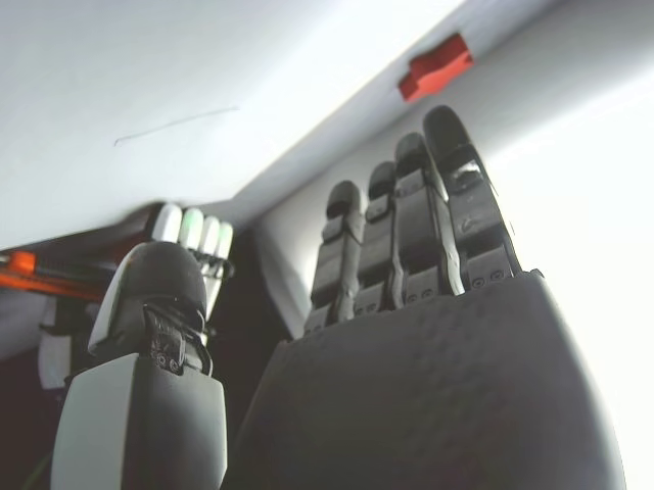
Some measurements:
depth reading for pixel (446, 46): 0.264 metres
